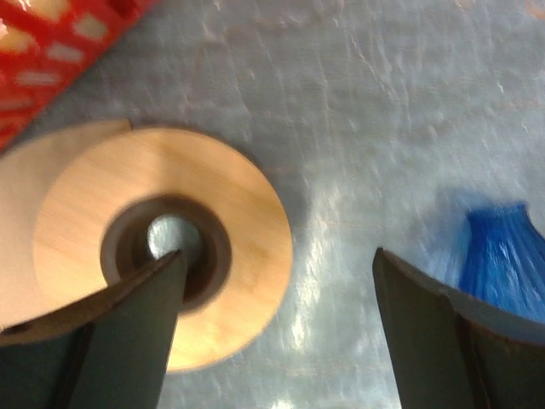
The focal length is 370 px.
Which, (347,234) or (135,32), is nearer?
(135,32)

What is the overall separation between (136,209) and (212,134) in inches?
2.14

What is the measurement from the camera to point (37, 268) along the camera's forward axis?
17.0cm

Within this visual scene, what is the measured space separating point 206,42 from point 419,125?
123 millimetres

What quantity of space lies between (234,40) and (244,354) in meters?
0.175

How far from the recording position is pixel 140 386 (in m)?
0.098

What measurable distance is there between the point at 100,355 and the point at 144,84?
143 mm

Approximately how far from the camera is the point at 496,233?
192 mm

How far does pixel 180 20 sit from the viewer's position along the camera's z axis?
180mm

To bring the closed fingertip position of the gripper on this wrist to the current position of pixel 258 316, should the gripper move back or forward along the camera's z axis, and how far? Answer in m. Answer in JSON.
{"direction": "forward", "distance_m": 0.037}

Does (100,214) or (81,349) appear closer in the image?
(81,349)

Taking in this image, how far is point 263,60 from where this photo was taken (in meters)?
0.188

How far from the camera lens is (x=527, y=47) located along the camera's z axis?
7.99 inches

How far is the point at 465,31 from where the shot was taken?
0.197 meters

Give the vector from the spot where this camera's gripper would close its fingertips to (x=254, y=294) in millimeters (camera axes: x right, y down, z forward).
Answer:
(-11, 26, 35)

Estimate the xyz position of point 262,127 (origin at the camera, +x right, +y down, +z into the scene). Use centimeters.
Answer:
(-0.5, -4.1, 19.4)

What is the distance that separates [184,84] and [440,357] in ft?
0.536

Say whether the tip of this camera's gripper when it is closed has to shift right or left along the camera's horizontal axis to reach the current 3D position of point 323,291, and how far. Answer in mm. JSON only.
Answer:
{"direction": "right", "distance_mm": 28}

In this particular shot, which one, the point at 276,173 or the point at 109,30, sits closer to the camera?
the point at 109,30

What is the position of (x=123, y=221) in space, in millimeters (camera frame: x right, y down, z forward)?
(-68, 8, 170)

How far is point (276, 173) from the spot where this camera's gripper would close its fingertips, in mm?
62

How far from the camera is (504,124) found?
0.210 metres

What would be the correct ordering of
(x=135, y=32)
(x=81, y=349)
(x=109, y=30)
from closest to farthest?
(x=81, y=349), (x=109, y=30), (x=135, y=32)

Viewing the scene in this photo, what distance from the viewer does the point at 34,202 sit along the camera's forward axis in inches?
7.36

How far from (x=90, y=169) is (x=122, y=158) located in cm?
1.5

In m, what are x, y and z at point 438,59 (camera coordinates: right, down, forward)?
(0.091, -0.080, 0.198)

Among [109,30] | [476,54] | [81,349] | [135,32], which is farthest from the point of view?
[476,54]
